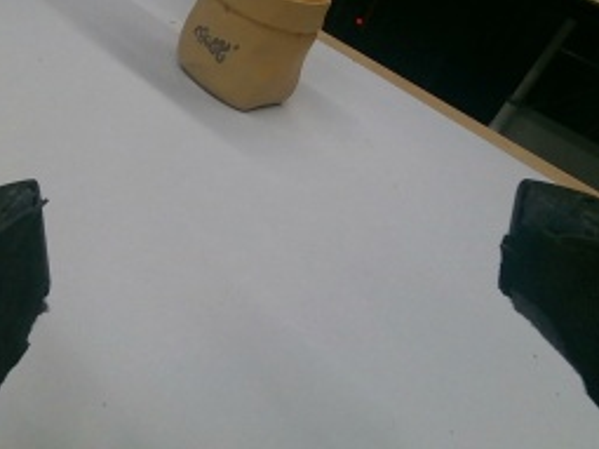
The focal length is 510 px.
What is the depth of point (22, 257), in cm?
7.8
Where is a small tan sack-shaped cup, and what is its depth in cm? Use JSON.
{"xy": [252, 27], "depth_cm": 29.8}
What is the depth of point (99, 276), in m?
0.19
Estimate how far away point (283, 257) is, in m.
0.23
